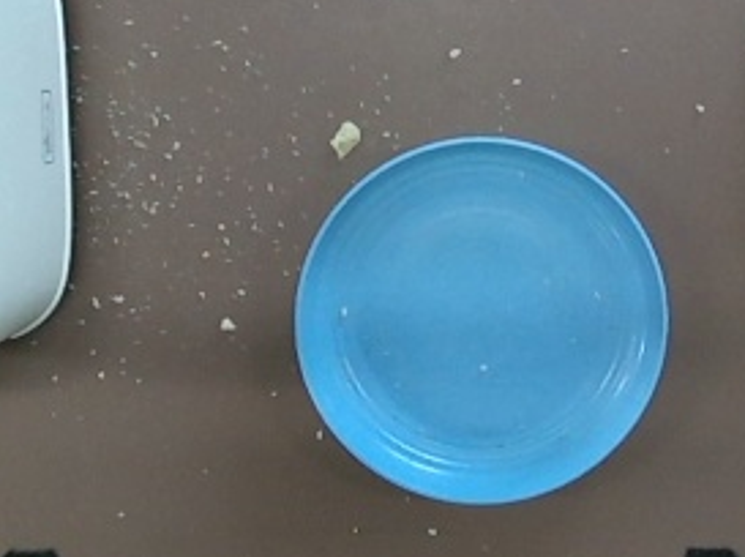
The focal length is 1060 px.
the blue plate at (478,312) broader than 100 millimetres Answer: yes
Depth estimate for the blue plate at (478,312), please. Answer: approx. 582 millimetres
